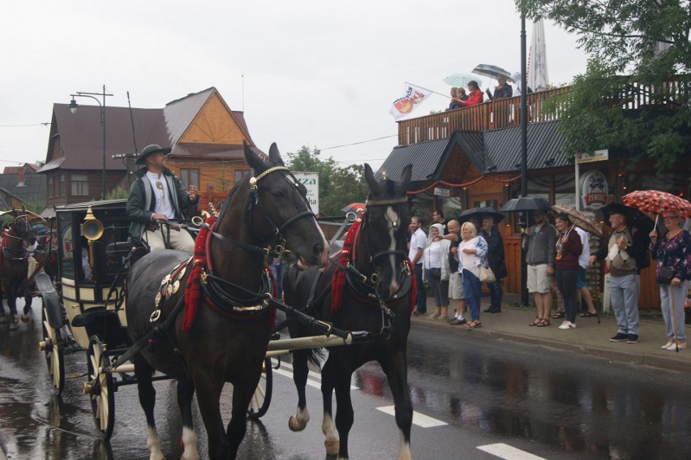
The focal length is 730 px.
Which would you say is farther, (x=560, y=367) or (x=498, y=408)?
(x=560, y=367)

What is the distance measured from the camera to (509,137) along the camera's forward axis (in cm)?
1859

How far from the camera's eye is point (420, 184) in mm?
21359

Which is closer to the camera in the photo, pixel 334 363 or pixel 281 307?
pixel 281 307

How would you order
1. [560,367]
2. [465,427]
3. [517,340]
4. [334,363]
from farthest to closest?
1. [517,340]
2. [560,367]
3. [465,427]
4. [334,363]

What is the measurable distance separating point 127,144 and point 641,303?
45523mm

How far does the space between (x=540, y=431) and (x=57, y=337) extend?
212 inches

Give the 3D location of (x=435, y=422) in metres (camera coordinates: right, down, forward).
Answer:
(0.88, 1.88, 7.10)

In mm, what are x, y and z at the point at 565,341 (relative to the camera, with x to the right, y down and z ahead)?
(3492, 1775, 11531)

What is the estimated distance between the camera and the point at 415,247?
50.2 ft

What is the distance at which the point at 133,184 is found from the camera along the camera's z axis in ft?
22.4

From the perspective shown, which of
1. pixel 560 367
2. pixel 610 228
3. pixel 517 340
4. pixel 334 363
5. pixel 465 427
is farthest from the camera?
pixel 610 228

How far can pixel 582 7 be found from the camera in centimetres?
1377

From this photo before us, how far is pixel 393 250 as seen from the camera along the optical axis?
17.5 feet

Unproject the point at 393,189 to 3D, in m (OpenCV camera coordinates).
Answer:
(0.37, -0.31, 5.53)

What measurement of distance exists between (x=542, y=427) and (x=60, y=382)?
5.40 metres

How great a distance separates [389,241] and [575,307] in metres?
8.51

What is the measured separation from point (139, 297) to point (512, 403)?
4190mm

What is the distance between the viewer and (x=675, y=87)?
13828 mm

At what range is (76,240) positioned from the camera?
7.79 meters

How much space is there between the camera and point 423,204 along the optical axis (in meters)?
21.8

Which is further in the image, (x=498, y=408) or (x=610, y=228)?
(x=610, y=228)

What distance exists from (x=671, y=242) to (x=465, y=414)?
15.7 feet
